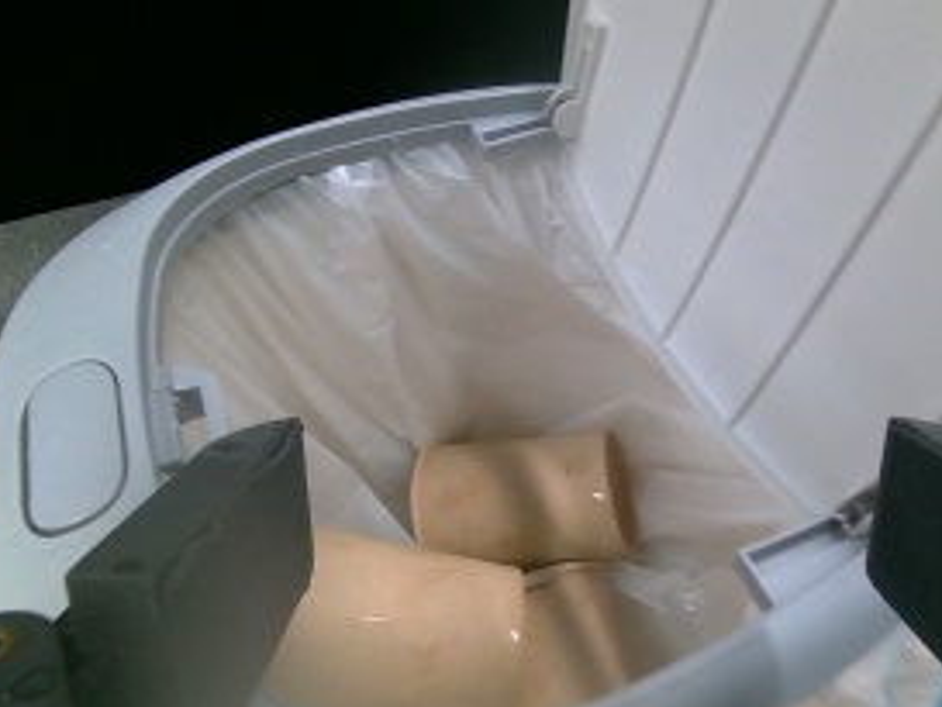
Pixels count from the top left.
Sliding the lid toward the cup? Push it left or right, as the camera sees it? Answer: Left
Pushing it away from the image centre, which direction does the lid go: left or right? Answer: Right
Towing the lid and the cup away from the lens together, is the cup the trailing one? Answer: No
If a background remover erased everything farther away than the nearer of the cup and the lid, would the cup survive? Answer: No
